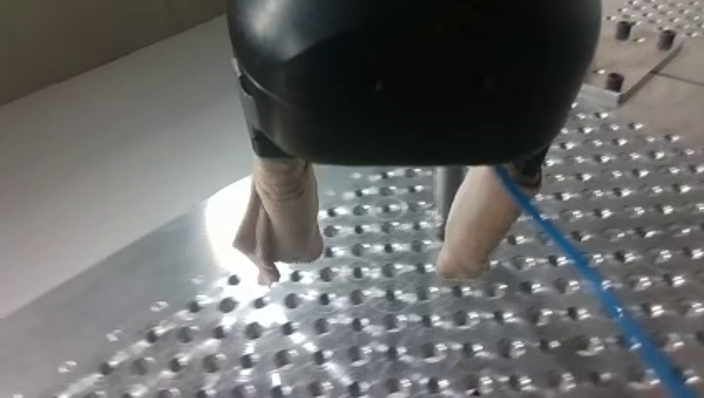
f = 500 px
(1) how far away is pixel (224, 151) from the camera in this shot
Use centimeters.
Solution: The depth is 157.0 cm.
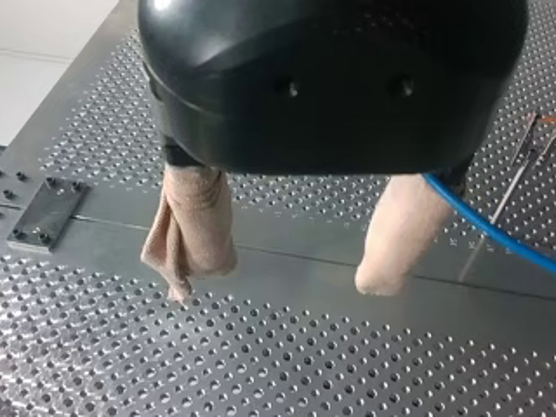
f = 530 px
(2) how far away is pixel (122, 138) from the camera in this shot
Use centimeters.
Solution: The depth is 68.6 cm.
